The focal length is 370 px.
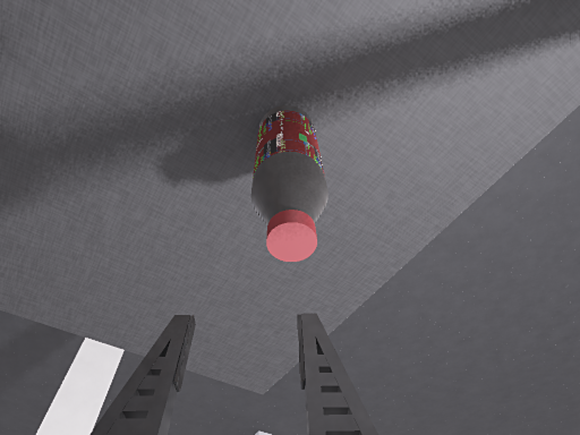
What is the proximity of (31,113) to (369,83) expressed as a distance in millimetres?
312

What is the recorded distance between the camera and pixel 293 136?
281 millimetres

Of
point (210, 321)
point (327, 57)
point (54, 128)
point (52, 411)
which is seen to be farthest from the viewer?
point (52, 411)

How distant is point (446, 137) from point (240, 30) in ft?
0.716

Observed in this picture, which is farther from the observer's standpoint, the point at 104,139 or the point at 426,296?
the point at 426,296

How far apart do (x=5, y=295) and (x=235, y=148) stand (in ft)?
1.211

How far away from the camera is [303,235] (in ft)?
0.703

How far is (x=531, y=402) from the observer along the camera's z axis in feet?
6.979

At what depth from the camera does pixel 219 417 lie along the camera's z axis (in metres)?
2.131

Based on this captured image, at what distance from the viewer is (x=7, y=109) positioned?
33.6 cm

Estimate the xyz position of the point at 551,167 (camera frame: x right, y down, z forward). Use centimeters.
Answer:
(88.4, -17.1, 124.4)

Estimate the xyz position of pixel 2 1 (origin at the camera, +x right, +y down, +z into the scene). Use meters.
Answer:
(-0.225, -0.169, 0.288)

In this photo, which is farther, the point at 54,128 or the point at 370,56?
the point at 54,128

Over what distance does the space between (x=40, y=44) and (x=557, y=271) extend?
6.022ft

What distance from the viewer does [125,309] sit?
493 mm

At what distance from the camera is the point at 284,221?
0.691 feet

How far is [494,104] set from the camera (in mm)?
346
